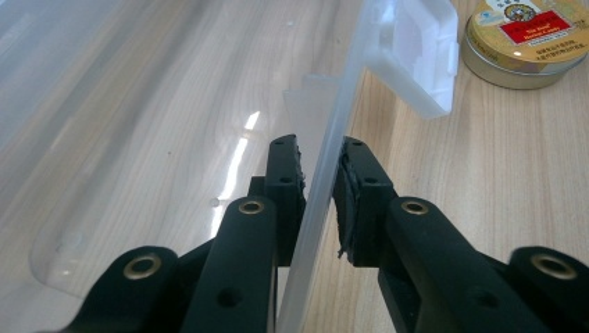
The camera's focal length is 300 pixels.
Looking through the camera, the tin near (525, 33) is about 187 millimetres away.
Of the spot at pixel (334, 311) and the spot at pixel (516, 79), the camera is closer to the spot at pixel (334, 311).
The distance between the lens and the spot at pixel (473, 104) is 196 millimetres.
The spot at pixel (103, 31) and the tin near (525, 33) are 335 millimetres apart.
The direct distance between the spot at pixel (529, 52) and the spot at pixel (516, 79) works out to 17 millimetres.
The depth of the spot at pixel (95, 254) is 178 millimetres.
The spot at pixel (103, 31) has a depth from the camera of 275 millimetres.
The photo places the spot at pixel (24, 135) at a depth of 228 millimetres.
